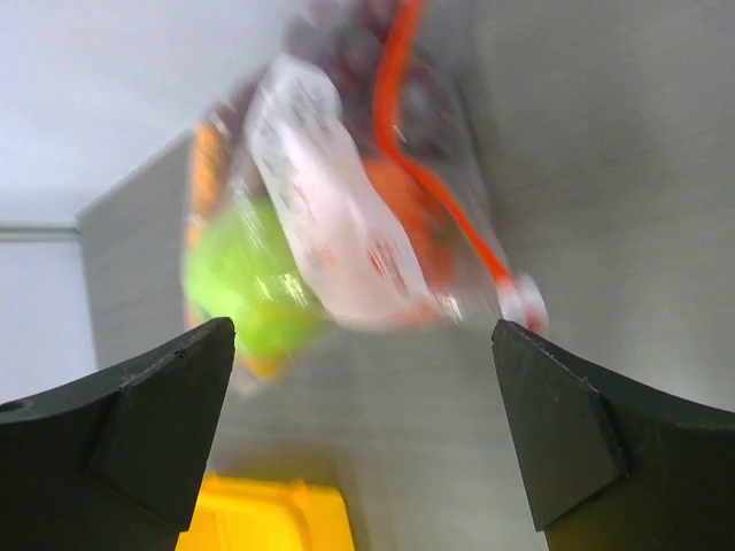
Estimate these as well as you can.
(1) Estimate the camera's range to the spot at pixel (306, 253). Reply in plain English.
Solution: The estimated depth of the spot at pixel (306, 253) from the camera is 19.1 centimeters.
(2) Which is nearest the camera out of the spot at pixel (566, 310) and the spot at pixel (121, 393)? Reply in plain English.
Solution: From the camera's viewpoint, the closer of the spot at pixel (566, 310) and the spot at pixel (121, 393) is the spot at pixel (121, 393).
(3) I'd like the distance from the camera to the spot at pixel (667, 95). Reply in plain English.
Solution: Along the camera's viewing axis, the spot at pixel (667, 95) is 20.4 centimeters out.
